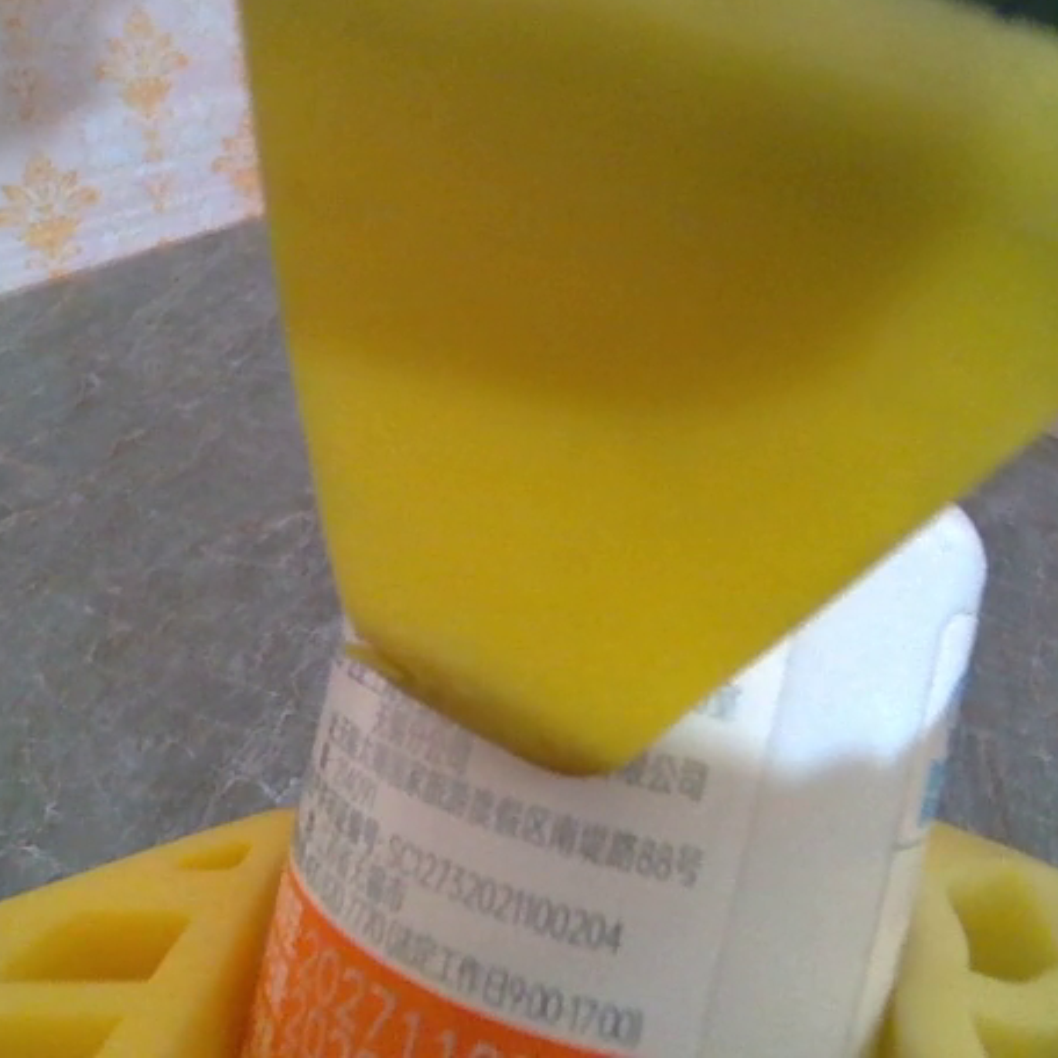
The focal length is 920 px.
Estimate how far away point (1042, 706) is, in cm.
36.8
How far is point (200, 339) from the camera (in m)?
0.467
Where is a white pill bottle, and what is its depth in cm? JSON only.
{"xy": [701, 901], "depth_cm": 5.1}
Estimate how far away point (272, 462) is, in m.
0.399
